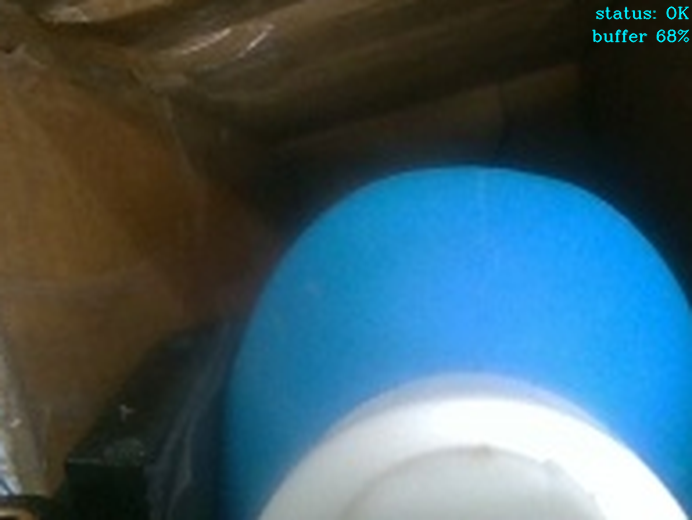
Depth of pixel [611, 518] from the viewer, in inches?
roughly 2.4 inches

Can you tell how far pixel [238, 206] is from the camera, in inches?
roughly 7.1 inches

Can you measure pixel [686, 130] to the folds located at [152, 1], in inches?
roughly 3.4 inches

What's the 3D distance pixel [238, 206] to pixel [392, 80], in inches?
roughly 2.0 inches

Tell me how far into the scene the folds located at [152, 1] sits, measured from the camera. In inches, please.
roughly 4.8 inches

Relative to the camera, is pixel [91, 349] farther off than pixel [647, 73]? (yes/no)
no

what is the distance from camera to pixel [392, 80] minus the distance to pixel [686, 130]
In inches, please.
roughly 2.8 inches

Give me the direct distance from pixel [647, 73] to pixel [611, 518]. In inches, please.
roughly 4.7 inches

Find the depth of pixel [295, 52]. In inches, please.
roughly 6.3 inches

